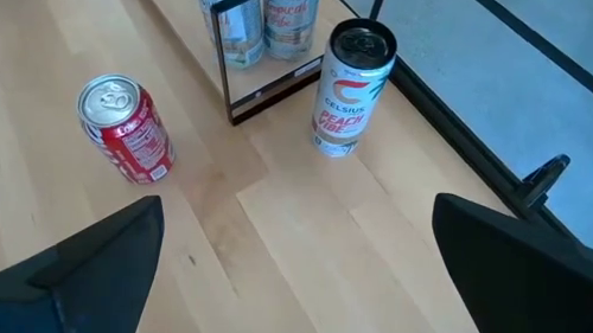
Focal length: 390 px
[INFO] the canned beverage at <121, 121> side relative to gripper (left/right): left
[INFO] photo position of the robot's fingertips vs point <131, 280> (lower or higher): higher
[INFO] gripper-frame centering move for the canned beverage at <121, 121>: left: 127 millimeters and down: 36 millimeters
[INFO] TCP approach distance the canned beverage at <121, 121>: 212 millimeters
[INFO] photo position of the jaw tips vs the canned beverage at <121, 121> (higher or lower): lower
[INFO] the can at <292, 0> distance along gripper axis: 292 millimeters
